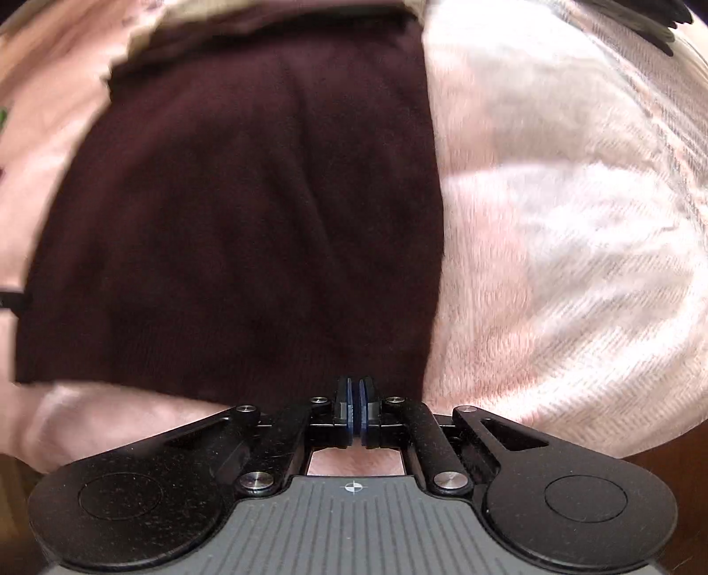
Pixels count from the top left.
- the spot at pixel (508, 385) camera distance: 15 cm
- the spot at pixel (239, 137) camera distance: 19 cm
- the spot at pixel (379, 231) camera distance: 17 cm
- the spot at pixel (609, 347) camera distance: 15 cm
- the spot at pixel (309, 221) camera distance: 17 cm
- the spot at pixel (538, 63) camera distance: 20 cm
